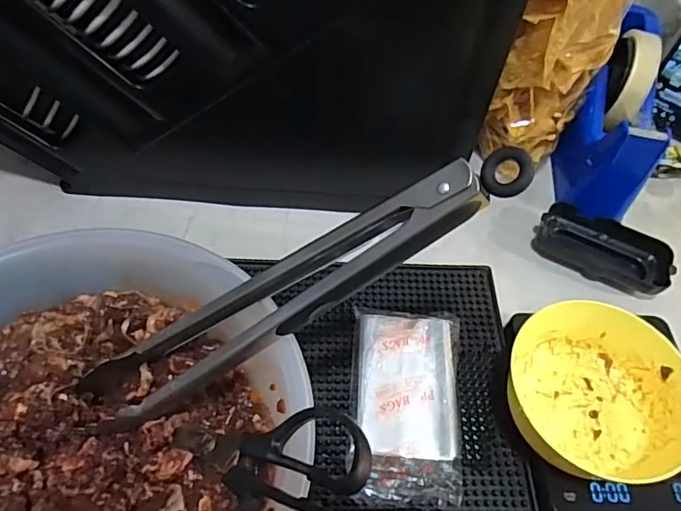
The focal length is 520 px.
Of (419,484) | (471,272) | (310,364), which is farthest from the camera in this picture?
(471,272)

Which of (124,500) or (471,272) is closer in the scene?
(124,500)

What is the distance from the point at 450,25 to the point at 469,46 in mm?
19

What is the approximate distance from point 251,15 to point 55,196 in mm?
260

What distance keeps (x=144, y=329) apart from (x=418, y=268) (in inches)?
9.01

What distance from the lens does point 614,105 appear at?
0.46 meters

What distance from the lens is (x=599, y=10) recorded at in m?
0.39

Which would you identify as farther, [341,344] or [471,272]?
[471,272]

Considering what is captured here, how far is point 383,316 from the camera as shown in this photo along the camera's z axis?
40.7cm

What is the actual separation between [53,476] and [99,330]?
0.09m

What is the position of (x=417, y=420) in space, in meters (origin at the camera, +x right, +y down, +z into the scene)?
(0.053, 0.113, 0.354)

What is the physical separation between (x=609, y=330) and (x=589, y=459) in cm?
9.1

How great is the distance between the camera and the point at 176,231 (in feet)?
1.47

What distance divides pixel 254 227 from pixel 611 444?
1.055 feet

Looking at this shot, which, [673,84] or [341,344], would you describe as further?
[673,84]

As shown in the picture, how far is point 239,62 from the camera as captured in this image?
1.144ft

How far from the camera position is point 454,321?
16.09 inches

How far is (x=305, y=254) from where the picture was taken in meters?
0.26

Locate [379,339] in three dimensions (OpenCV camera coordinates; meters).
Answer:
(0.030, 0.064, 0.394)

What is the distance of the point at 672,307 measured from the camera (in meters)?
0.44

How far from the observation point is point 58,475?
308mm

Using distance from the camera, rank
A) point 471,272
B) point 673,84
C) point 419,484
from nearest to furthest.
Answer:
point 419,484, point 471,272, point 673,84

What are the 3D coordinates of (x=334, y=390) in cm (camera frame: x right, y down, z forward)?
(-0.5, 9.9, 38.1)
